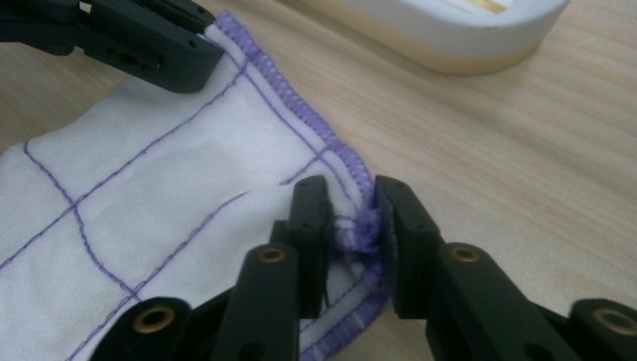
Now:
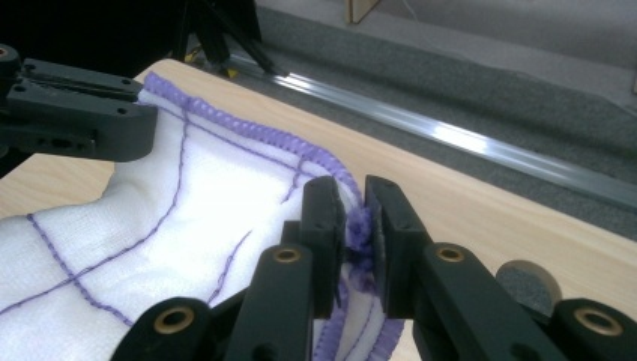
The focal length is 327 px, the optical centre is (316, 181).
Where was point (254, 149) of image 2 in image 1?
moved
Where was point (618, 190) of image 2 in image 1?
out of view
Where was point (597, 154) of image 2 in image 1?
out of view
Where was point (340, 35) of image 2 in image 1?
out of view
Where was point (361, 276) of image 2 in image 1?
moved
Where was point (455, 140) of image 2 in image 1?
out of view
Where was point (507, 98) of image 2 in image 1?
out of view
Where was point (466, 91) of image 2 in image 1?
out of view
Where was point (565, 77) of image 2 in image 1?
out of view
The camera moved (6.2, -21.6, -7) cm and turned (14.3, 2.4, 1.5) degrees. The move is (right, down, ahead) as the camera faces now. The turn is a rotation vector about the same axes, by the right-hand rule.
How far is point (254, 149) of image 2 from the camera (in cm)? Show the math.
Match in image 1: it moved, so can't triangulate
Estimated depth: about 11.6 cm
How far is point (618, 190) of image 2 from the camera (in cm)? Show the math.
Match in image 1: out of view, so can't triangulate
Estimated depth: about 94.2 cm
